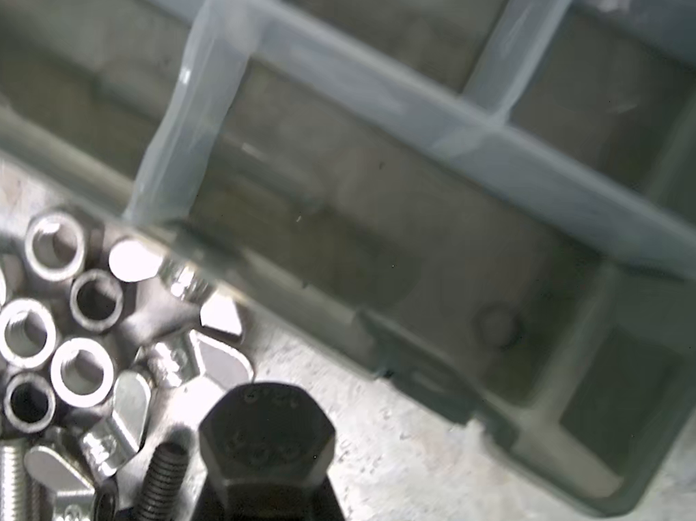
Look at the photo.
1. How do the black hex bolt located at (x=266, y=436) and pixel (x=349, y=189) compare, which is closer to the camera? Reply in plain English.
When the black hex bolt located at (x=266, y=436) and pixel (x=349, y=189) are compared by distance to the camera, the closer is the black hex bolt located at (x=266, y=436).
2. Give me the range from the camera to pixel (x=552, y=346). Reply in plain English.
The range from the camera to pixel (x=552, y=346) is 17.8 centimetres.
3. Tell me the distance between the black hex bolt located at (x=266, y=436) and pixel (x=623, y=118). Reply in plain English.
The segment joining the black hex bolt located at (x=266, y=436) and pixel (x=623, y=118) has a length of 15.9 centimetres.
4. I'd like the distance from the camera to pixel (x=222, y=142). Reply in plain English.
The camera is separated from pixel (x=222, y=142) by 16.0 centimetres.
